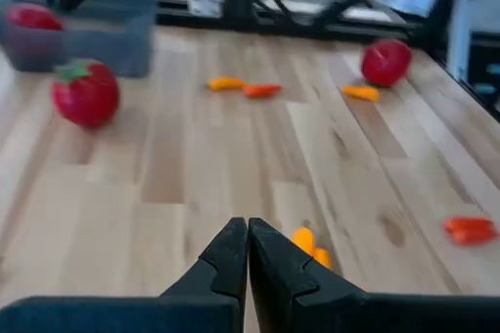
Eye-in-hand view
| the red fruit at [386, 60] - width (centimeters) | 6.2 |
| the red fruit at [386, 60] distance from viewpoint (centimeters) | 44.6 |
